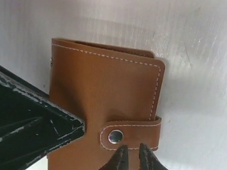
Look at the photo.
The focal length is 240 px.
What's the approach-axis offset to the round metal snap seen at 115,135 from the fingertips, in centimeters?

1.4 cm

